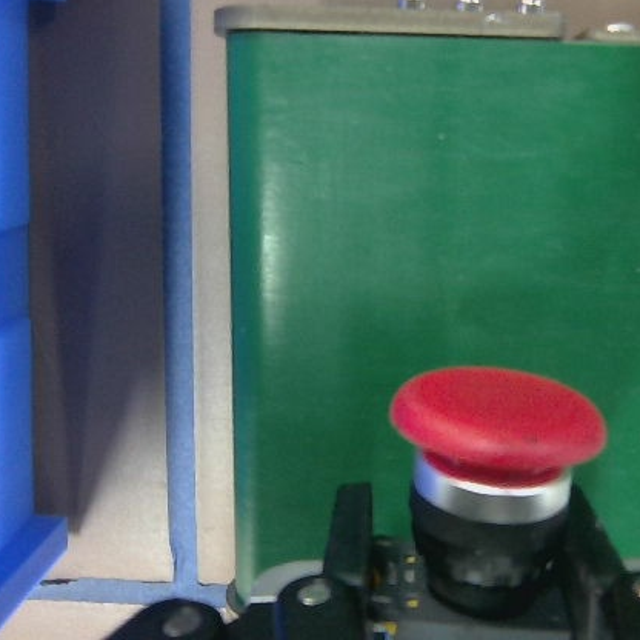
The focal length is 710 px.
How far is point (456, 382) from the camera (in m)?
0.155
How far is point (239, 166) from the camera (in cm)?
17.4
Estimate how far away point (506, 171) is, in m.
0.173
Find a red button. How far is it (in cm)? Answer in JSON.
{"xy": [493, 425], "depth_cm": 13.5}
